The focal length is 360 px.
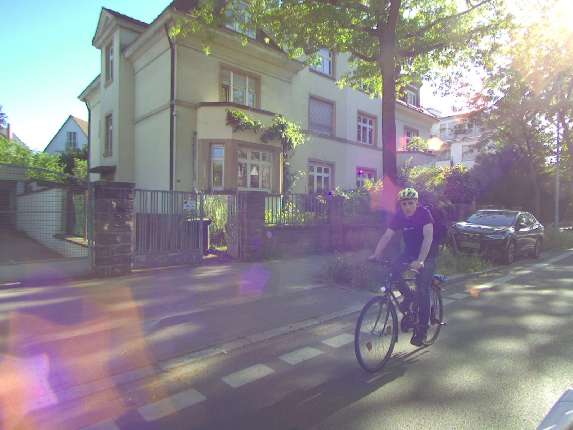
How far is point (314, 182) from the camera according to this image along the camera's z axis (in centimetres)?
1834

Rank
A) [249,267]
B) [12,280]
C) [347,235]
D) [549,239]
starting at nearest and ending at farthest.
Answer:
[12,280] < [249,267] < [347,235] < [549,239]

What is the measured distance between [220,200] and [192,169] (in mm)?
1658

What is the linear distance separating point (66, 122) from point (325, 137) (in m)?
50.5

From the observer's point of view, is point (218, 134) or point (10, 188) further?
point (10, 188)

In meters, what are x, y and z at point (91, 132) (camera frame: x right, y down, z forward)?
(-12.01, -4.92, 22.09)

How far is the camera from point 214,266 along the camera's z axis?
26.7 feet

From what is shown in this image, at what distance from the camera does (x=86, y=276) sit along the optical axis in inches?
273

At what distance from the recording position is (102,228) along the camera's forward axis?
6.95 m

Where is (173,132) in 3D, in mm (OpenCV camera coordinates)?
(-4162, -2929, 13227)

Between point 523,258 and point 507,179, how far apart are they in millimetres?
16906

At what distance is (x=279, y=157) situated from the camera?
48.8 ft

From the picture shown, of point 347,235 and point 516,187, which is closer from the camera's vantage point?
point 347,235

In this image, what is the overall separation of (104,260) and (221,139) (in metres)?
7.38

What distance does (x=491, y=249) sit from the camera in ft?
34.2

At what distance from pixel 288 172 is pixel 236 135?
384 cm

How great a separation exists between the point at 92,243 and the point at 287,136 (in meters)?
9.28

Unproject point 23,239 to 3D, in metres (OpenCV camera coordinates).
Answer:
(-9.64, 0.86, 13.26)

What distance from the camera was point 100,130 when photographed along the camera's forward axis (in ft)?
59.1

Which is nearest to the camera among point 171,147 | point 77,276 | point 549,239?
point 77,276

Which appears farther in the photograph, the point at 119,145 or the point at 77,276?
the point at 119,145

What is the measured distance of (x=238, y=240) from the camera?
371 inches

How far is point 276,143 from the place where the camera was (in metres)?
14.7
